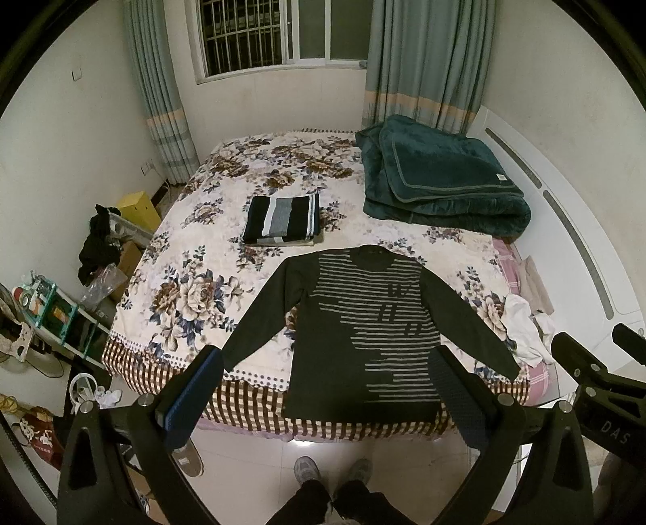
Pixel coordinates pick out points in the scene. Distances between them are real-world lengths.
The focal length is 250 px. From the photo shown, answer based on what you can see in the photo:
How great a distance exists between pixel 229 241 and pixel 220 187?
40.8 cm

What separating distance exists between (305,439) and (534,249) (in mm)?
1126

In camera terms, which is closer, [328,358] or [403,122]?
[328,358]

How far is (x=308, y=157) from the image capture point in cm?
128.7

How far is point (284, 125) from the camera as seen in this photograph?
165.7 cm

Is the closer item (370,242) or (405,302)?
(405,302)

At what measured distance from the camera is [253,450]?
94.6 cm

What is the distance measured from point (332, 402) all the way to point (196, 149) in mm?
2217

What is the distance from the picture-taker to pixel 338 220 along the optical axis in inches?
40.69

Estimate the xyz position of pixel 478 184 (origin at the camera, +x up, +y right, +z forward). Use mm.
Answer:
(362, 630, 850)

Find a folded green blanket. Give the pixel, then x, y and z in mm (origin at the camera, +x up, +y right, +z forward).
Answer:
(436, 182), at (351, 427, 863)

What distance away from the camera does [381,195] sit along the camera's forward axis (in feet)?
3.10

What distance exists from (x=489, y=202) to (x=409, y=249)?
0.42m

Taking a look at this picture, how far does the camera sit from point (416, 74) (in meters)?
1.16

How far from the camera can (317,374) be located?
2.154 ft

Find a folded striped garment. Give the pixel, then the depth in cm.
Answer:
(282, 220), 88.8 cm

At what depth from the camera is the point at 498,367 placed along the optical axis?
62.4cm

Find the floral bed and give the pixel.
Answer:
(202, 291)

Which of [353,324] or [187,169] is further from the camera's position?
[187,169]

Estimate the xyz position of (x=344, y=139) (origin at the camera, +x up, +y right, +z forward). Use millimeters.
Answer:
(846, 111, 1424)
